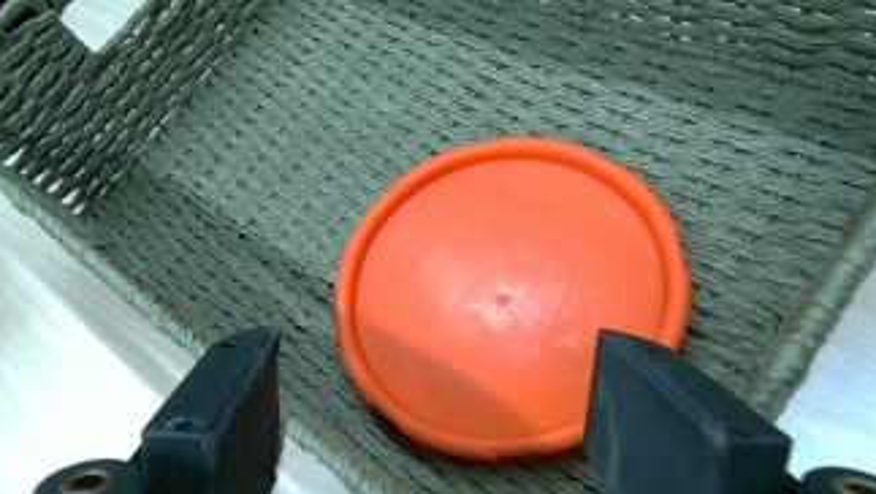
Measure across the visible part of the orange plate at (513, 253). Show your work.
Real span ≈ 14.7 cm
Opposite edges: (388, 413), (629, 171)
Span in the image = sqrt((629 - 388)^2 + (413 - 171)^2) = 342 px
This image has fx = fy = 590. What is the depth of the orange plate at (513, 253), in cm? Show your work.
Depth = focal length * real span / span in the image = 590 * 14.7 / 342 = 25.4 cm
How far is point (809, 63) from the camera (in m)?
0.258
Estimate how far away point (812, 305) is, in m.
0.125
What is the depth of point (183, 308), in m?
0.341
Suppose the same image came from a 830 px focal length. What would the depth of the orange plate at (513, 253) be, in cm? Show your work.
Depth = focal length * real span / span in the image = 830 * 14.7 / 342 = 35.7 cm
